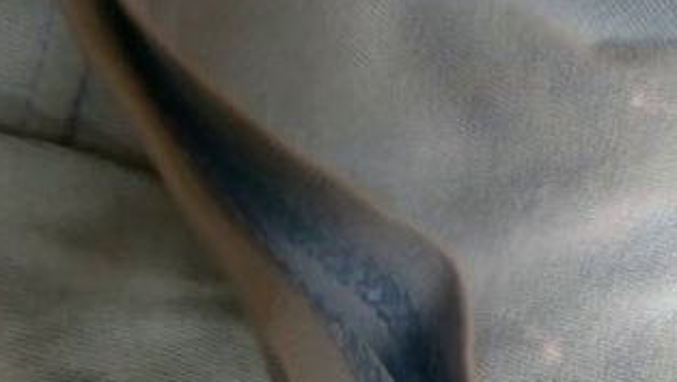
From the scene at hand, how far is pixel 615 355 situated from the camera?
0.119 metres

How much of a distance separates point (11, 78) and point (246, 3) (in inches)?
1.42

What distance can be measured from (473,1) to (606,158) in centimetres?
3.4

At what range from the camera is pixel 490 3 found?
0.109 meters

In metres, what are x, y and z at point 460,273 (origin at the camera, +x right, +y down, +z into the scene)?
(0.021, 0.014, 0.116)

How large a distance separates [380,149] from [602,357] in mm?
54

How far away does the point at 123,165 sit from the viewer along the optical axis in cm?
11.2

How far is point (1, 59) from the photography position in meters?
0.108

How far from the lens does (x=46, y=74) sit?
0.109 metres

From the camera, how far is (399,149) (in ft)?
0.369

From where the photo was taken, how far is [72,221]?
111mm

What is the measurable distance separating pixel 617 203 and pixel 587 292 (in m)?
0.016

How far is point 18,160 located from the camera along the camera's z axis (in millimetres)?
109

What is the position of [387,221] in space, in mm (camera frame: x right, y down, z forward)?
(8, 5, 115)

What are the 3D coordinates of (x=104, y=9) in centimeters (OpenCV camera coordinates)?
(-3.3, -2.6, 10.7)

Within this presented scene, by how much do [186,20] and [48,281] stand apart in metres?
0.046

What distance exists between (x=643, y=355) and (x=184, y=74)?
0.091 meters

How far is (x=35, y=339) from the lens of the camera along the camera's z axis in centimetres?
11.4
